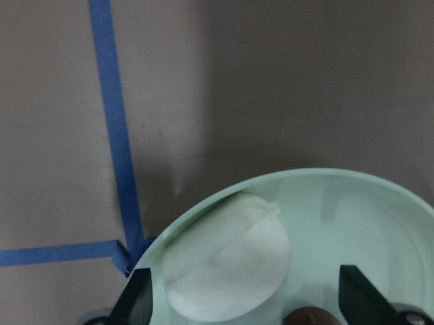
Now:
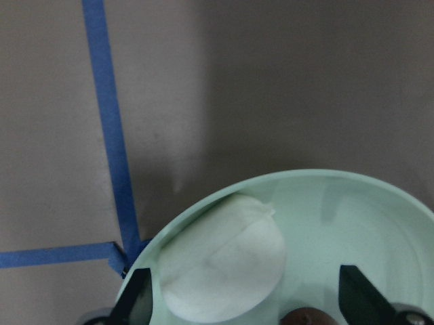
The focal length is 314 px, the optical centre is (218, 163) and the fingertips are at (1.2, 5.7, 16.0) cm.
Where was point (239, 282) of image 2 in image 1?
[244, 281]
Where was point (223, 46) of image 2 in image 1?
[228, 45]
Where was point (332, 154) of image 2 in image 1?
[335, 153]
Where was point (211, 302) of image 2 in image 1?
[216, 301]
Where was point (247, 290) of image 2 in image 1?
[252, 288]
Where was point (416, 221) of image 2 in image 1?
[420, 220]
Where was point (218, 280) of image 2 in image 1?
[223, 279]
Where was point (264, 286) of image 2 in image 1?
[269, 284]
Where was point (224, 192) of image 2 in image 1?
[230, 191]
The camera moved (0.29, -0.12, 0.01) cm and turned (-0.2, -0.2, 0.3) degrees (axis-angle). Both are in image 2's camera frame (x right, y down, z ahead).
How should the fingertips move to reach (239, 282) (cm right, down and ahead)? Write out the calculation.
Same point in image 1: (244, 281)
Lens distortion: small
Corrected for the turn = (244, 281) rotated by (0.2, 0.2, -0.3) degrees = (246, 280)
Parallax in x = 246 - 239 = 7 px, too small to triangulate
Depth by eye ≈ 14.1 cm
Right of the camera = (x - centre x) · depth / focal length = (239 - 218) · 14.1 / 314 = 0.9 cm
Down from the camera = (y - centre y) · depth / focal length = (282 - 163) · 14.1 / 314 = 5.3 cm
From the fingertips = (right, down, depth) - fingertips = (0.9, 5.3, 14.1) - (1.2, 5.7, 16.0) = (-0.3, -0.4, -1.9) cm
If I closed now, would that point be between the fingertips? yes
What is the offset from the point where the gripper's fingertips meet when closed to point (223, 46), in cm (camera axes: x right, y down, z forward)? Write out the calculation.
Same point in image 1: (228, 45)
Lens distortion: small
Corrected for the turn = (228, 45) rotated by (0.2, 0.2, -0.3) degrees = (228, 44)
Parallax in x = 228 - 223 = 5 px, too small to triangulate
Depth by eye ≈ 15.5 cm
Right of the camera = (x - centre x) · depth / focal length = (223 - 218) · 15.5 / 314 = 0.2 cm
Down from the camera = (y - centre y) · depth / focal length = (46 - 163) · 15.5 / 314 = -5.8 cm
From the fingertips = (right, down, depth) - fingertips = (0.2, -5.8, 15.5) - (1.2, 5.7, 16.0) = (-1.0, -11.5, -0.5) cm
If I closed now, would that point be between the fingertips? no
